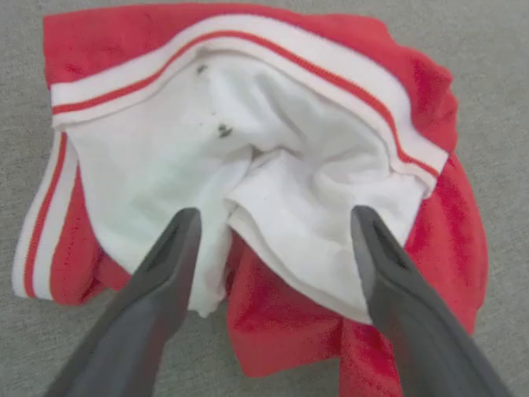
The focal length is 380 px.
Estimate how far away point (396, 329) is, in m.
0.074
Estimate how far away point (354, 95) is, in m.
0.108
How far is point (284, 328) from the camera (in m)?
0.125
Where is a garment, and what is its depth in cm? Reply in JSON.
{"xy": [259, 114], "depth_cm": 11.1}
